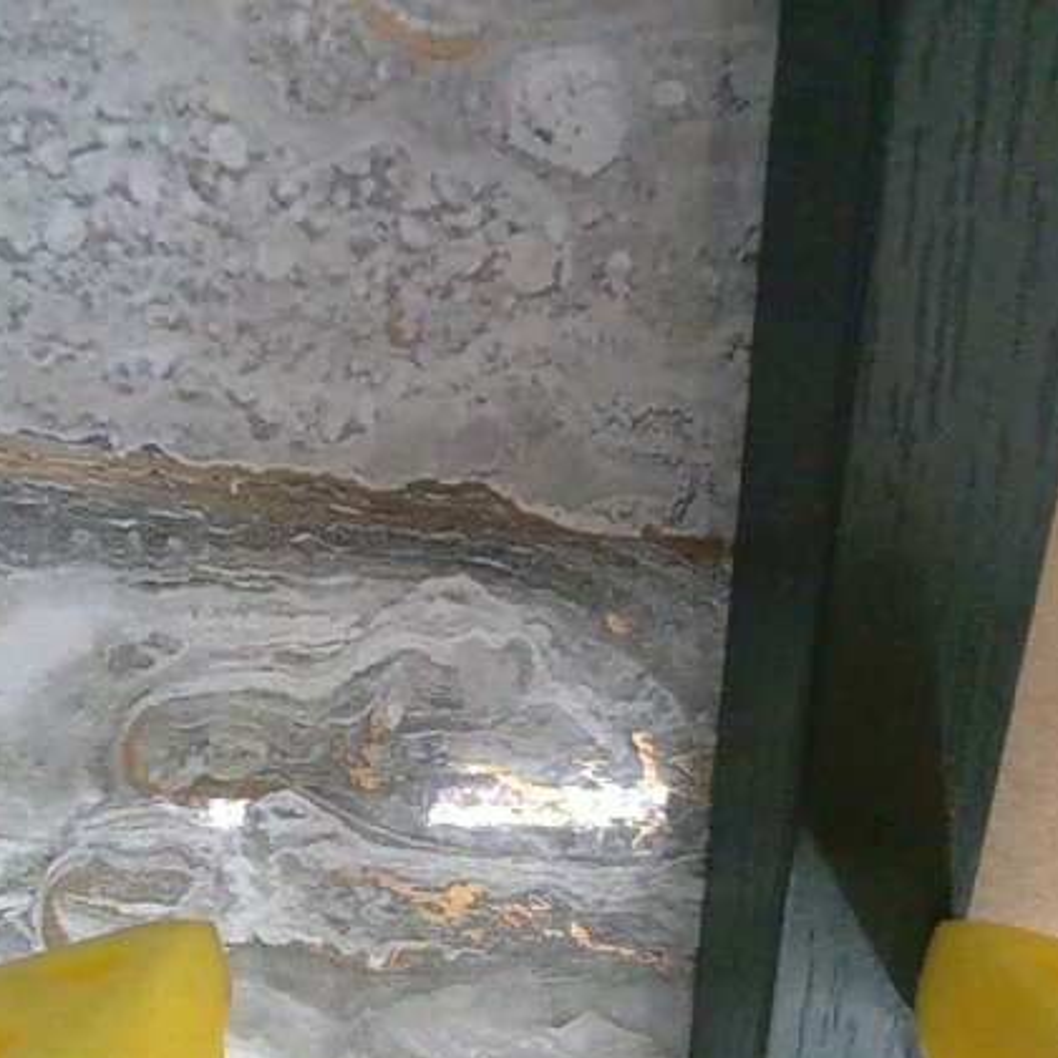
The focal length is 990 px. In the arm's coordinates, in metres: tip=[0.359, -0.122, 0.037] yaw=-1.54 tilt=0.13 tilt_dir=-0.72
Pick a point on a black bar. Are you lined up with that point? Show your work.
Black bar: at (950, 137)
Spot straight below the gripper: (561, 845)
Error right in the image ≈ 0.028 m
Error up in the image ≈ 0.071 m
Image right, in the arm's axes = (cos(yaw), sin(yaw)) = (cos(-1.54), sin(-1.54)) = (0.031, -1.000)
Image up, in the arm's axes = (-sin(yaw), cos(yaw)) = (1.000, 0.031)
Move = error right × image right + error up × image up = 0.028 × (0.031, -1.000) + 0.071 × (1.000, 0.031) = (0.072, -0.026) m
Goal = tip + move = (0.359, -0.122) + (0.072, -0.026) = (0.431, -0.148) m
Length of the move = √(0.072² + (-0.026)²) = 0.077 m
Lined up (within 0.02 m)? 0.077 ≥ 0.02, so no
